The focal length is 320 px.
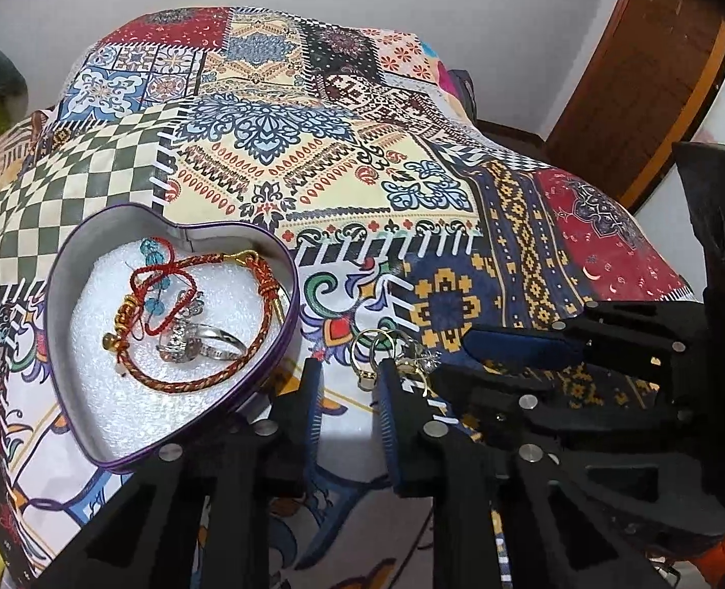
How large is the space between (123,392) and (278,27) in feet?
2.015

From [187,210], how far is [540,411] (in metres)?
0.165

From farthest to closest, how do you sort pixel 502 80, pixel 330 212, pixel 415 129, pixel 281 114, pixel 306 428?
1. pixel 502 80
2. pixel 415 129
3. pixel 281 114
4. pixel 330 212
5. pixel 306 428

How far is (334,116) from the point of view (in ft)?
0.602

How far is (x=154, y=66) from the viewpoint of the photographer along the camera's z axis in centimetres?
29.3

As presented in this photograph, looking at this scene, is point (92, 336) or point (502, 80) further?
point (502, 80)

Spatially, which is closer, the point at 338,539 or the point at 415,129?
the point at 338,539

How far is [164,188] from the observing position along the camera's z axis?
0.130 m

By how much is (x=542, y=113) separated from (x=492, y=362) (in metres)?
2.170

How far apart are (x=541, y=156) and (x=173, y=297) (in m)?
2.205

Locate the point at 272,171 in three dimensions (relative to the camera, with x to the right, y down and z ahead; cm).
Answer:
(-4.4, -6.0, 14.2)

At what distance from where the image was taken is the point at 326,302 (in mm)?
138

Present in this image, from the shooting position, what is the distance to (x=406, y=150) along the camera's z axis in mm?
194

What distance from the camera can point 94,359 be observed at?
0.295 feet

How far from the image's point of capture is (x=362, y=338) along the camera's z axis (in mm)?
135

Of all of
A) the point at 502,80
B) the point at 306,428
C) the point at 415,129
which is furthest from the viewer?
the point at 502,80

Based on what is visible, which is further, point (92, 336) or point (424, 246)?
point (424, 246)

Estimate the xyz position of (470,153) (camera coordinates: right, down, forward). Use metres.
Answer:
(0.091, -0.117, 0.234)

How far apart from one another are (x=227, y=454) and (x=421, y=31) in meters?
1.558

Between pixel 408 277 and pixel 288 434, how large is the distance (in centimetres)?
9.3

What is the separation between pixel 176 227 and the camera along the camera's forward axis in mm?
121

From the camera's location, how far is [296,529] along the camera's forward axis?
0.083 meters

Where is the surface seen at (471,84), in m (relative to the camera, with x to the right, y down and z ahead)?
(0.520, -0.980, 1.167)
